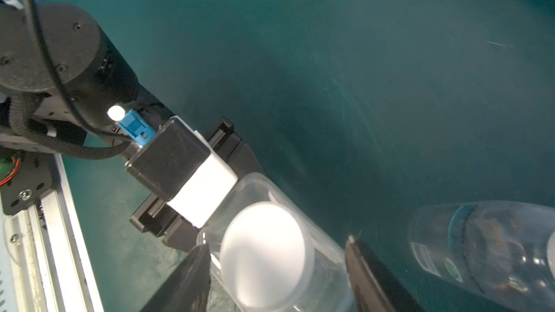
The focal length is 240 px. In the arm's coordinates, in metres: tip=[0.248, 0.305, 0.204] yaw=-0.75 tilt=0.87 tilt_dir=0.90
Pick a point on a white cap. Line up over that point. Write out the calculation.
White cap: pixel (265, 261)
Spot straight below the gripper: (275, 259)
Offset right in the image ≈ -0.004 m
Offset up in the image ≈ -0.001 m
Image right, in the arm's axes = (cos(yaw), sin(yaw)) = (cos(-0.75), sin(-0.75)) = (0.732, -0.682)
Image up, in the arm's axes = (-sin(yaw), cos(yaw)) = (0.682, 0.732)
Move = offset right × image right + offset up × image up = -0.004 × (0.732, -0.682) + (-0.001) × (0.682, 0.732) = (-0.004, 0.002) m
Target = tip + move = (0.248, 0.305) + (-0.004, 0.002) = (0.244, 0.307) m
Distance to move = √((-0.004)² + 0.002²) = 0.004 m
Lined up to begin with (within 0.02 m)? 0.004 < 0.02, so yes
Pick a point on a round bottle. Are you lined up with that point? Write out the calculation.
Round bottle: pixel (506, 262)
Spot straight below the gripper: (275, 259)
Offset right in the image ≈ 0.135 m
Offset up in the image ≈ -0.005 m
Image right, in the arm's axes = (cos(yaw), sin(yaw)) = (cos(-0.75), sin(-0.75)) = (0.732, -0.682)
Image up, in the arm's axes = (-sin(yaw), cos(yaw)) = (0.682, 0.732)
Move = offset right × image right + offset up × image up = 0.135 × (0.732, -0.682) + (-0.005) × (0.682, 0.732) = (0.095, -0.096) m
Target = tip + move = (0.248, 0.305) + (0.095, -0.096) = (0.343, 0.209) m
Distance to move = √(0.095² + (-0.096)²) = 0.135 m
Lined up (within 0.02 m)? 0.135 ≥ 0.02, so no
